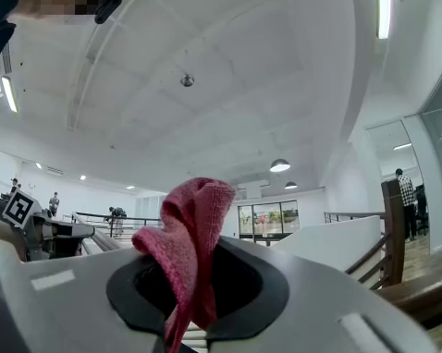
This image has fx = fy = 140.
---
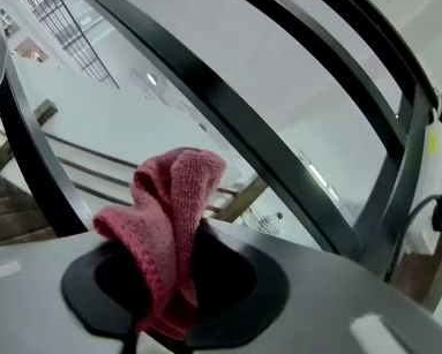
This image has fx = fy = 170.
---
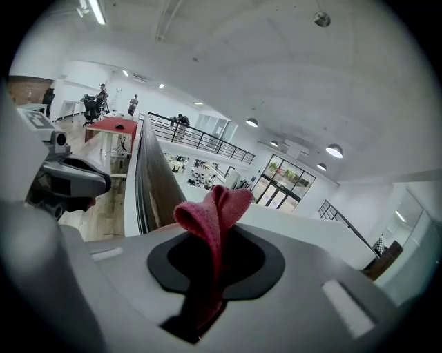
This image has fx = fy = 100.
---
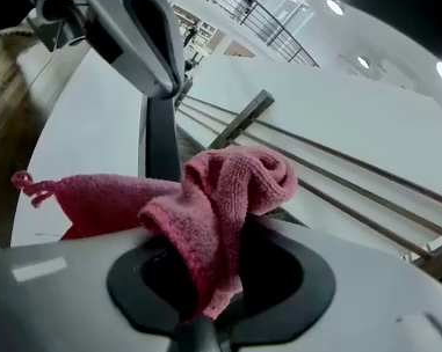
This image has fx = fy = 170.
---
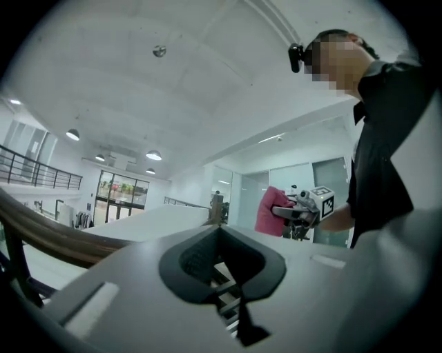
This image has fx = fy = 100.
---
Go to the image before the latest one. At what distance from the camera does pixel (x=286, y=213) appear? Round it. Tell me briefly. Approximately 1.4 m.
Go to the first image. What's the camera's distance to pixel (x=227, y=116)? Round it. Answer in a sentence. Its depth is about 3.3 m.
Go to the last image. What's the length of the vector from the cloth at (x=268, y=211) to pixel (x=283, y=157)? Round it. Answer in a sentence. I get 3.2 m.
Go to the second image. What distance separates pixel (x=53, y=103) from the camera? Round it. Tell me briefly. Looks like 1.2 m.
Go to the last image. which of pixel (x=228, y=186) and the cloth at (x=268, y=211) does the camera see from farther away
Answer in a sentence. It would be pixel (x=228, y=186).
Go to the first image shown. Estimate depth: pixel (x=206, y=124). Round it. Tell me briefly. About 3.5 m from the camera.
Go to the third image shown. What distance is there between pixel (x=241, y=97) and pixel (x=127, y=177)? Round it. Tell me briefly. ~4.9 m
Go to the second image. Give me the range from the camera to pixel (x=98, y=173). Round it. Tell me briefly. 1.3 m or so.
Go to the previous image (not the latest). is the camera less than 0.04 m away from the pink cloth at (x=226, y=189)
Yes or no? no
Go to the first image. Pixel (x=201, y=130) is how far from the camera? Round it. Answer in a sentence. The depth is 3.7 m.
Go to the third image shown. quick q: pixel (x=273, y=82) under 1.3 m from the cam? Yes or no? no
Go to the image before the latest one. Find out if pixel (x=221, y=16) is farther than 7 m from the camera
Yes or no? no
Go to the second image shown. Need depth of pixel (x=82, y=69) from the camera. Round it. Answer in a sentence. That's 4.1 m.
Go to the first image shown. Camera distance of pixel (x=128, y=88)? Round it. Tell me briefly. Around 2.1 m.
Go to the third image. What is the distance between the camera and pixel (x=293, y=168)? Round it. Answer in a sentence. Its depth is about 6.0 m.
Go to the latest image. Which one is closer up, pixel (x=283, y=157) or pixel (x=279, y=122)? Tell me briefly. Looks like pixel (x=279, y=122).
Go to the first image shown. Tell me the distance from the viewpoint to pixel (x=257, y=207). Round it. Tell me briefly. Depth: 7.5 m.
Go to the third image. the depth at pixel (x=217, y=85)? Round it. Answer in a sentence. It's about 3.3 m away.
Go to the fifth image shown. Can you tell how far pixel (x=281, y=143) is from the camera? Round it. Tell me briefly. Close to 2.9 m.
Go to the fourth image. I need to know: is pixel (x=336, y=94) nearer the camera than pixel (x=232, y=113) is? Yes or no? yes
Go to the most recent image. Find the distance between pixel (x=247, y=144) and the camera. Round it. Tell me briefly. 1.7 m.
